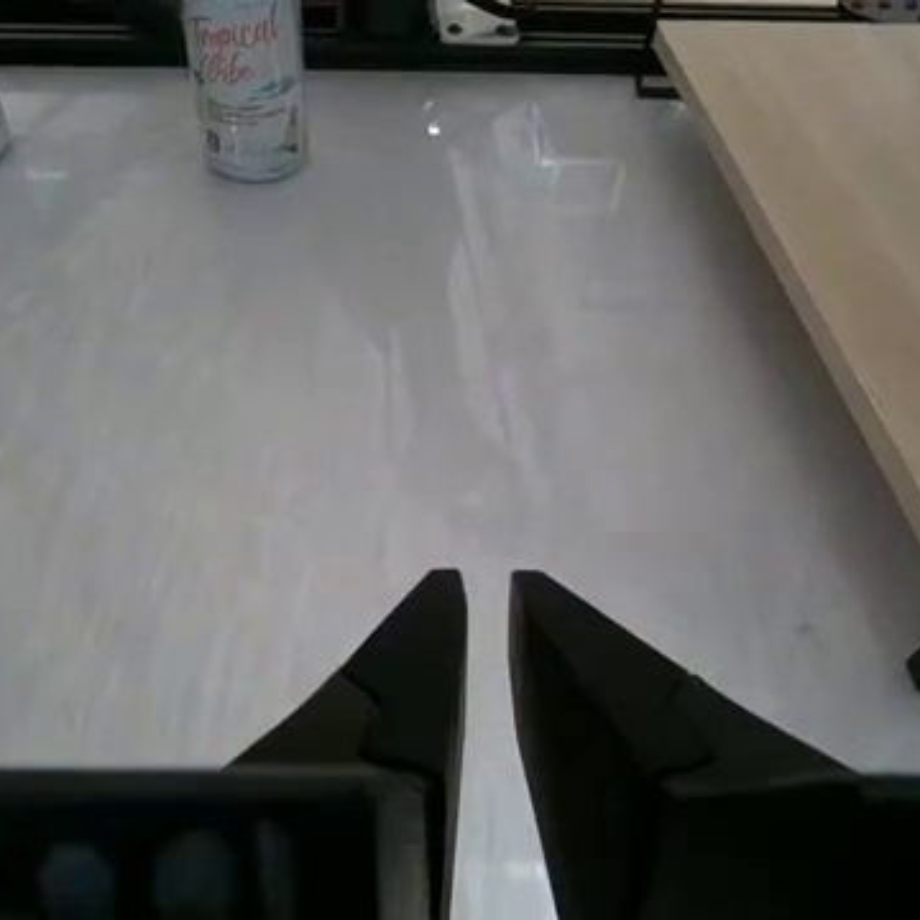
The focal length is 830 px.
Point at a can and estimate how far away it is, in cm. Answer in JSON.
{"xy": [244, 49], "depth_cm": 38.6}
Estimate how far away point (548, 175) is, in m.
0.461
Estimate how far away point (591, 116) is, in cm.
50.7
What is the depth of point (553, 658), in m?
0.083
